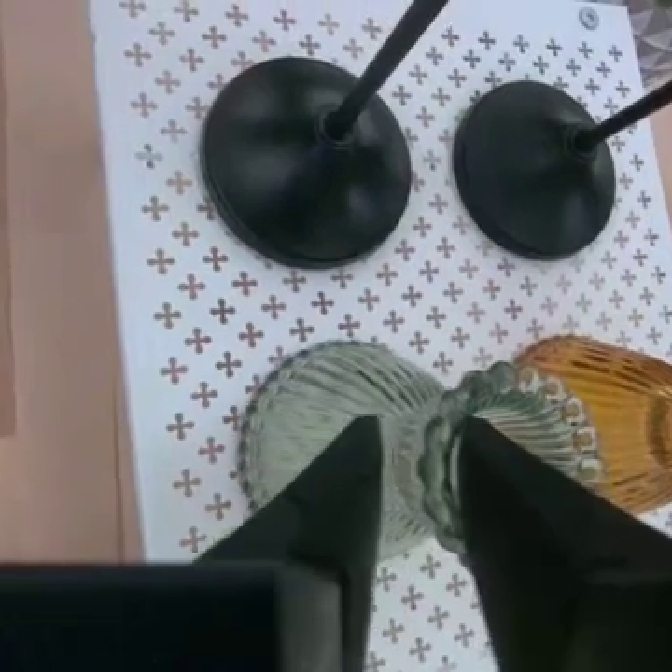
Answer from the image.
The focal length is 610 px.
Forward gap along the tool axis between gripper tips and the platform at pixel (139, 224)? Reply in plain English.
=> Looks like 8.0 centimetres.
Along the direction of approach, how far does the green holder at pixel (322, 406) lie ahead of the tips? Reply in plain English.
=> It's 6.8 centimetres.
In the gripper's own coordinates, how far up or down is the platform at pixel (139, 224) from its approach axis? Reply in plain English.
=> The up/down offset of the platform at pixel (139, 224) from the tool axis, in the gripper's frame, is 2.5 centimetres up.
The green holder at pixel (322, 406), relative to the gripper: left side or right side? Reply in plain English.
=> Left, judging by the image.
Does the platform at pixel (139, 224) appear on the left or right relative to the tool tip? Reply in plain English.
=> From what I can see, left.
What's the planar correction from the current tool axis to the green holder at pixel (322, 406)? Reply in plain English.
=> Shift 2.3 centimetres to the left and 2.7 centimetres down.
